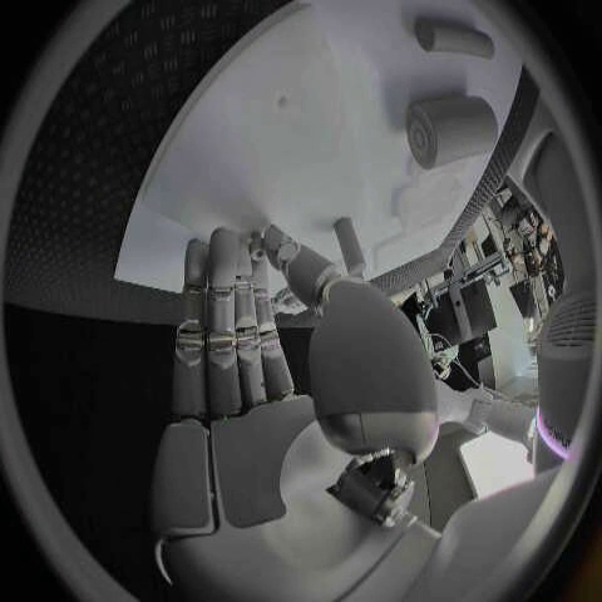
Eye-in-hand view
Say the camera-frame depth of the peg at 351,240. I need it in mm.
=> 123 millimeters
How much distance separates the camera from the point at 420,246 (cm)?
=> 25.5 centimeters
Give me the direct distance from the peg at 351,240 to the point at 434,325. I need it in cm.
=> 137.1 centimeters
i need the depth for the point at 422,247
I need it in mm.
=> 266 millimeters
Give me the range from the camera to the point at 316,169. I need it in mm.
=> 89 millimeters
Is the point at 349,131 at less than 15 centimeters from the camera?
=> Yep
